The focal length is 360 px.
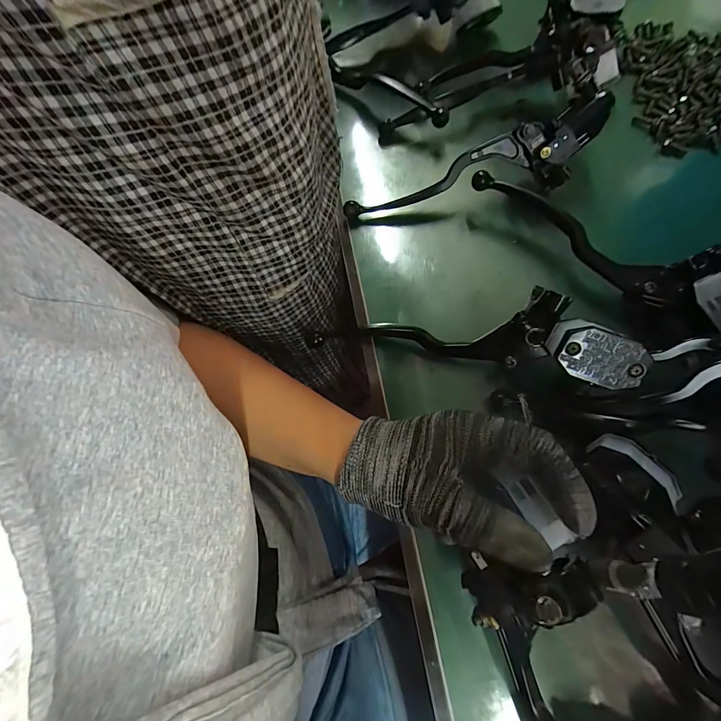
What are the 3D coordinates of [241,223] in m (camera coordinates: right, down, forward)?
(-0.079, -0.091, 0.242)

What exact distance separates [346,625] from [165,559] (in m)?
0.226

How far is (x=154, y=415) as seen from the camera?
16.3cm

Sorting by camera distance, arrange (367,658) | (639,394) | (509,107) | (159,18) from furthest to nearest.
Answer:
(509,107) > (367,658) > (639,394) > (159,18)

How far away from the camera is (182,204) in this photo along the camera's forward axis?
0.736 ft

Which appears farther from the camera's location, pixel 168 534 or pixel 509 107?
pixel 509 107

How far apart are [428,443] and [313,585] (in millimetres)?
186

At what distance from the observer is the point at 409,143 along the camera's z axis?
1.338ft

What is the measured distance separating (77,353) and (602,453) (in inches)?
11.80

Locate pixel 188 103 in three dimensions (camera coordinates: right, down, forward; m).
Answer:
(-0.084, -0.125, 0.177)

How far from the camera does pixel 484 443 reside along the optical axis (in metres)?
0.209

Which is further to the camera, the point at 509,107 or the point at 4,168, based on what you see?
the point at 509,107

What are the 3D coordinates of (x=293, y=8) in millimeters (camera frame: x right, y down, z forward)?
(-39, -205, 213)

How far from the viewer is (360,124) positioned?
0.412 metres

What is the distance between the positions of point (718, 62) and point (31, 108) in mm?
633

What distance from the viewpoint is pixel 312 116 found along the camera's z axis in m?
0.253

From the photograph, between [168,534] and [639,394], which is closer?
[168,534]

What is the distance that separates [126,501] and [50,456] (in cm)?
3.1

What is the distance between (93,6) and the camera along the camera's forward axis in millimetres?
144

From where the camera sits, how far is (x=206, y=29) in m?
0.165

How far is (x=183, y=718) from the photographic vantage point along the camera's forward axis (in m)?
0.131

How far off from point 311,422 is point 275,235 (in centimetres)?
13.8

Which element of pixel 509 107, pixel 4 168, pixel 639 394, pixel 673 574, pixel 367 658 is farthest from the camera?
pixel 509 107
